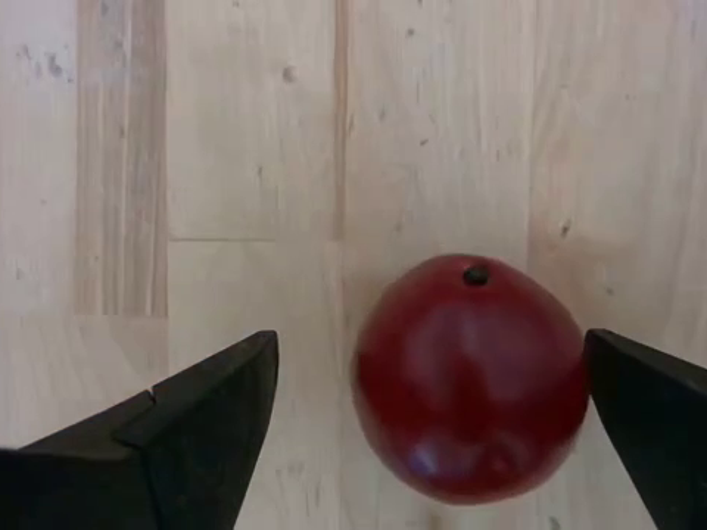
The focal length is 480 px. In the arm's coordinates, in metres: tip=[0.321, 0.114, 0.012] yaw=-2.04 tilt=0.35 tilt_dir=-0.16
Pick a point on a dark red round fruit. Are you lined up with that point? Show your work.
Dark red round fruit: at (470, 379)
Going straight down, the gripper lands at: (430, 348)
Error right in the picture ~ 0.008 m
Error up in the picture ~ 0.000 m
Picture right, in the arm's axes = (cos(yaw), sin(yaw)) = (cos(-2.04), sin(-2.04)) = (-0.452, -0.892)
Picture up, in the arm's axes = (-sin(yaw), cos(yaw)) = (0.892, -0.452)
Move = error right * picture right + error up * picture up = 0.008 * (-0.452, -0.892) + 0.000 * (0.892, -0.452) = (-0.004, -0.007) m
Goal = tip + move = (0.321, 0.114) + (-0.004, -0.007) = (0.317, 0.107) m
Length of the move = sqrt((-0.004)**2 + (-0.007)**2) = 0.008 m
Lined up (within 0.02 m)? 0.008 < 0.02, so yes
